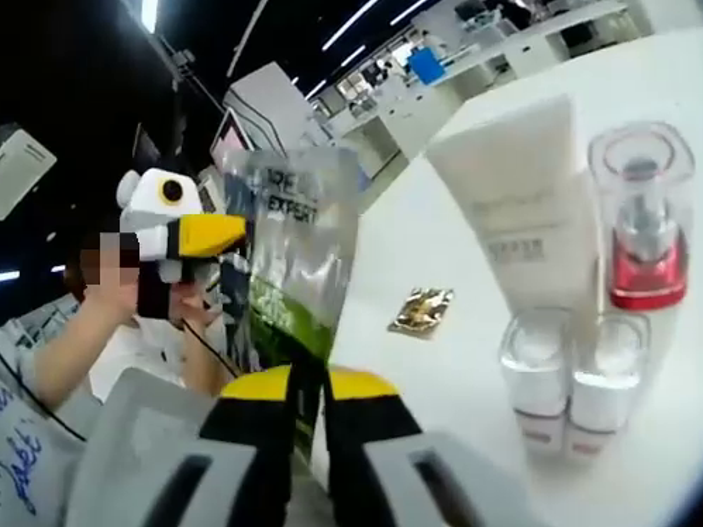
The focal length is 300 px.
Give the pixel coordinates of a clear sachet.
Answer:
(292, 268)

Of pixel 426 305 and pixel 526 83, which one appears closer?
pixel 426 305

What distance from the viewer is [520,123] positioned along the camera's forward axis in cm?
7.0

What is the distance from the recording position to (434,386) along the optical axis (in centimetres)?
23.0

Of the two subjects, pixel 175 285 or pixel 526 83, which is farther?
pixel 526 83

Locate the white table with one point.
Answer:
(693, 364)

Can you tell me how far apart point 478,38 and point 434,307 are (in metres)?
3.48

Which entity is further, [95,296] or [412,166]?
[412,166]

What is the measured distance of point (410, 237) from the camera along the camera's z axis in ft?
1.51

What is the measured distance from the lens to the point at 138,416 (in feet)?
0.67

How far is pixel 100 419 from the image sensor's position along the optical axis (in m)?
0.16

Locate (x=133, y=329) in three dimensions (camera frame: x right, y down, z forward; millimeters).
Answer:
(-589, 200, 641)

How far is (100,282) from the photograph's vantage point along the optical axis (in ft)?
0.68

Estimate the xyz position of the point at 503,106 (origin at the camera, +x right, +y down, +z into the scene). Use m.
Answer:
(0.439, -0.414, 0.659)

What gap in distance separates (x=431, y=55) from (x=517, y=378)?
298.1cm

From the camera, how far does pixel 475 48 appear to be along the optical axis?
247.4 cm

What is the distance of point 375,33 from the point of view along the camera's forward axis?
4.22m

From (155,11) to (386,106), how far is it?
2.34 m

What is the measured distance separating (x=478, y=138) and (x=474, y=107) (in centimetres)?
95.2
